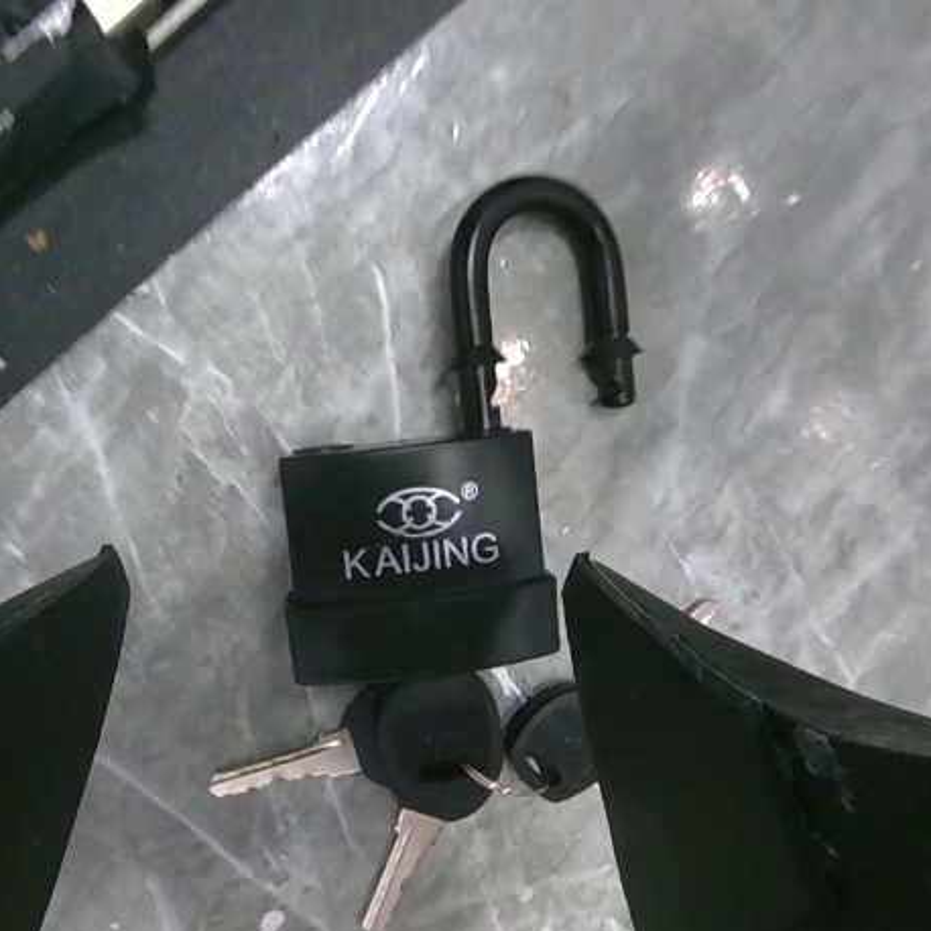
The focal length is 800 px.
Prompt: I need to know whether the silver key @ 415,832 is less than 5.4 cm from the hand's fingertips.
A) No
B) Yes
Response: A) No

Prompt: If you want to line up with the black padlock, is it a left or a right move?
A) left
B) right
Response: B) right

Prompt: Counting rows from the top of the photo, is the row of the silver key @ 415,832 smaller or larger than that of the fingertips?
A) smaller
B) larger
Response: B) larger

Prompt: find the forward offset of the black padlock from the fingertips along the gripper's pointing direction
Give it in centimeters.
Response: 0.7 cm.

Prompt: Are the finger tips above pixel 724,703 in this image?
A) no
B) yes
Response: B) yes

